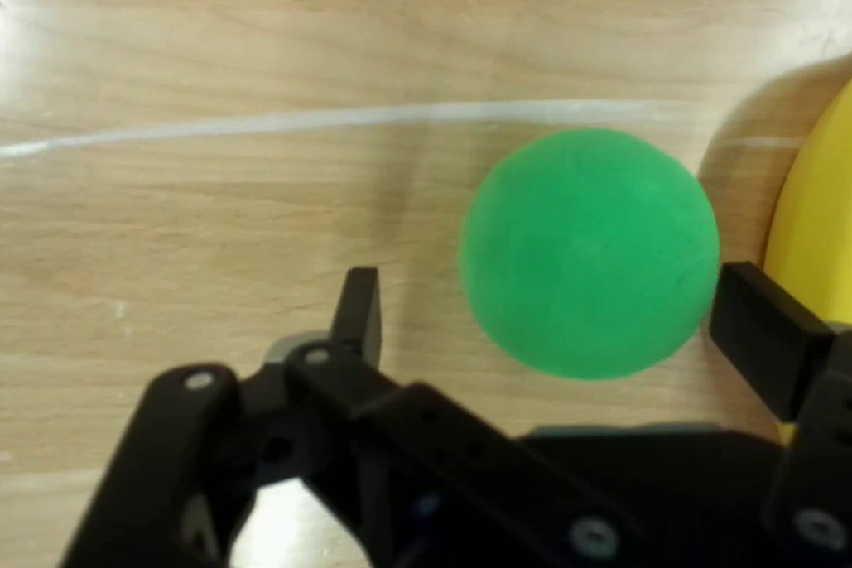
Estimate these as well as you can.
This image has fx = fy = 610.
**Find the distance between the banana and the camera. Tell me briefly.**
The depth is 152 mm.

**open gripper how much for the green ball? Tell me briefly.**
56 mm, roughly.

